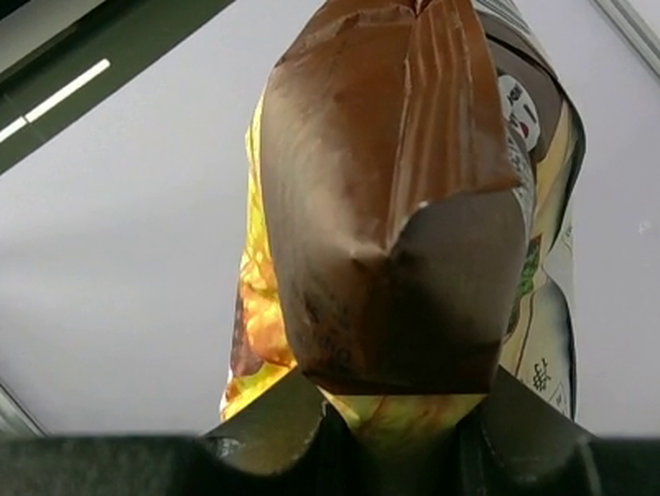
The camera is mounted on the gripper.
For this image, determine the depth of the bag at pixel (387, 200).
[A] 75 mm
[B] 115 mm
[A]
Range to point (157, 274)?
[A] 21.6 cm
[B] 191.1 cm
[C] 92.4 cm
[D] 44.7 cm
[C]
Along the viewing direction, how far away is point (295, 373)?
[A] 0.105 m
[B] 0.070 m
[A]
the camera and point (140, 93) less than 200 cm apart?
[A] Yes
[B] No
[A]
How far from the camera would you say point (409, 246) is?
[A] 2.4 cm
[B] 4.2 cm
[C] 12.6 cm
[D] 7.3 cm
[D]
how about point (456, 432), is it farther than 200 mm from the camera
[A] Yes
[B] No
[B]
